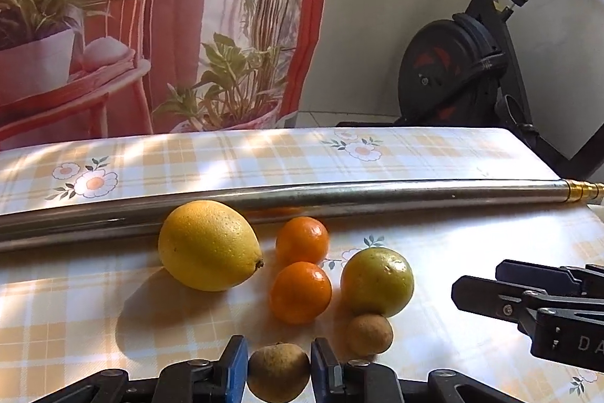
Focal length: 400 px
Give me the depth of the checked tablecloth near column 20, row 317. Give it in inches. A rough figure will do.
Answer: 8 inches
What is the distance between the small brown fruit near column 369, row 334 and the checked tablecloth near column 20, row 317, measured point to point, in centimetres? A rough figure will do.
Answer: 22 centimetres
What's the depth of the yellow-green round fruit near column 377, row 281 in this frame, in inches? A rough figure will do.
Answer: 9 inches
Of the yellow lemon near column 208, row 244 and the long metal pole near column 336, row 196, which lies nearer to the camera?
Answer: The yellow lemon
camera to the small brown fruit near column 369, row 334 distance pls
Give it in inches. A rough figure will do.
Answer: 9 inches
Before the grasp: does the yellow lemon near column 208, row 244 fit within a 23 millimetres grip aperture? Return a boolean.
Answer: False
